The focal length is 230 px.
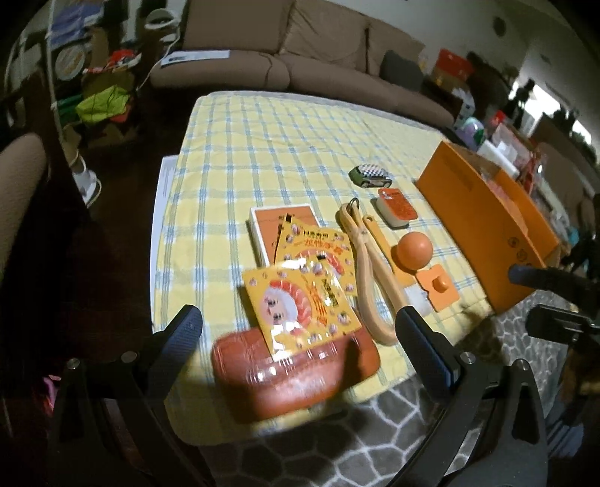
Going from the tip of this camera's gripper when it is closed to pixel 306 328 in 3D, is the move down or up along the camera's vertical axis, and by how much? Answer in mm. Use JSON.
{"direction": "down", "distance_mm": 20}

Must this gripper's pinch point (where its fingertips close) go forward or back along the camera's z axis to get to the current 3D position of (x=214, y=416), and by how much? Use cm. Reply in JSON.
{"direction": "back", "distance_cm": 2.3}

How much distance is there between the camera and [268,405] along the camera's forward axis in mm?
105

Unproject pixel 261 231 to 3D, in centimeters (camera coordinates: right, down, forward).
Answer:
(-3.0, -0.8, 18.5)

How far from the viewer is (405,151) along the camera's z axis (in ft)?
1.359

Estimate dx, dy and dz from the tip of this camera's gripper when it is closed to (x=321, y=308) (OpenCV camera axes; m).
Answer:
(0.016, 0.010, 0.019)

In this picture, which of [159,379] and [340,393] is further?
[340,393]

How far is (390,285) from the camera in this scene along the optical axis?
0.188 metres

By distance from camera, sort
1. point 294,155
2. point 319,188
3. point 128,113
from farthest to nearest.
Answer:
point 128,113 → point 294,155 → point 319,188

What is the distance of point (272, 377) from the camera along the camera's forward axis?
4.55 inches

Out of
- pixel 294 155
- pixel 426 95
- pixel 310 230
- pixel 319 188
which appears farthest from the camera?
pixel 426 95

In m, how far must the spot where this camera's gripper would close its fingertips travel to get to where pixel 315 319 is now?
0.024

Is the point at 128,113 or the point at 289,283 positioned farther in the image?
the point at 128,113

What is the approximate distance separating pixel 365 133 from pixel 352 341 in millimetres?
400

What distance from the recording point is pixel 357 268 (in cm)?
19.7

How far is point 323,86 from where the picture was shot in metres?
0.873

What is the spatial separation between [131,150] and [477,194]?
129.6 centimetres

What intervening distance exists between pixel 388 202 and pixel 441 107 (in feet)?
5.241

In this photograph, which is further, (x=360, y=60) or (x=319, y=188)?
(x=360, y=60)

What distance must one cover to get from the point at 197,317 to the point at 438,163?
338 mm

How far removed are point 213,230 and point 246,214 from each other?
0.037 meters

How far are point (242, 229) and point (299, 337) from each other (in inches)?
4.38

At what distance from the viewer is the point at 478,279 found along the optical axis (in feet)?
0.765

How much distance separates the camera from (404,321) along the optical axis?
9.7 cm

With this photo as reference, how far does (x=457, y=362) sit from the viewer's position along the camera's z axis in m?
0.060

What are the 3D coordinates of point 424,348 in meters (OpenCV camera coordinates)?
(0.051, 0.043, 0.076)

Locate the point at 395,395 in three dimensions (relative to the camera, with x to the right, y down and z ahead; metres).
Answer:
(0.075, 0.119, 0.139)
